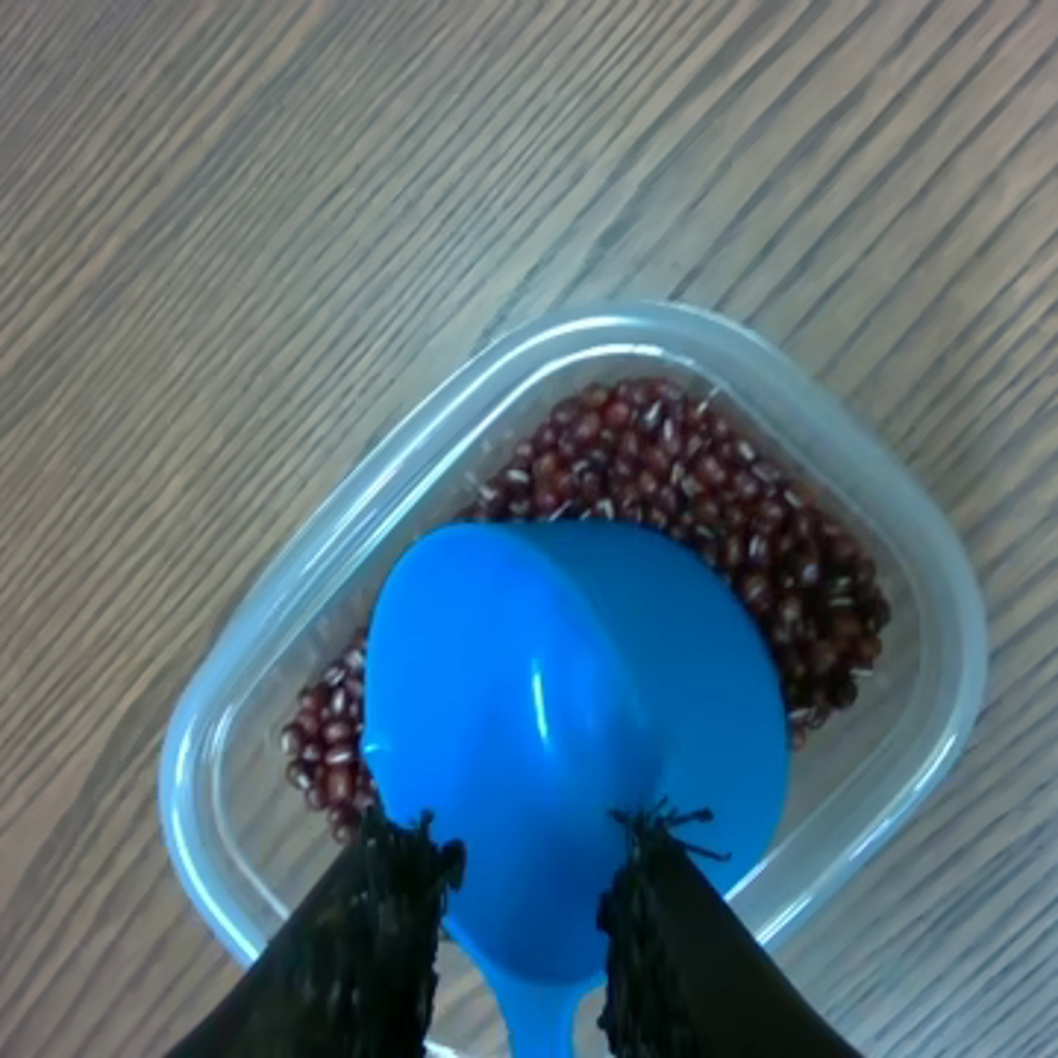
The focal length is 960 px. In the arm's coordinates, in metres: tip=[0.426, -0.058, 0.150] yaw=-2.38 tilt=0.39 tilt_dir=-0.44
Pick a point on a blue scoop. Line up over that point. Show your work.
Blue scoop: at (574, 680)
Spot straight below the gripper: (580, 741)
Offset right in the image ≈ -0.002 m
Offset up in the image ≈ 0.008 m
Image right, in the arm's axes = (cos(yaw), sin(yaw)) = (cos(-2.38), sin(-2.38)) = (-0.724, -0.690)
Image up, in the arm's axes = (-sin(yaw), cos(yaw)) = (0.690, -0.724)
Move = offset right × image right + offset up × image up = -0.002 × (-0.724, -0.690) + 0.008 × (0.690, -0.724) = (0.007, -0.004) m
Target = tip + move = (0.426, -0.058) + (0.007, -0.004) = (0.433, -0.062) m
Distance to move = √(0.007² + (-0.004)²) = 0.008 m
Lined up before the move (within 0.02 m)? 0.008 < 0.02, so yes
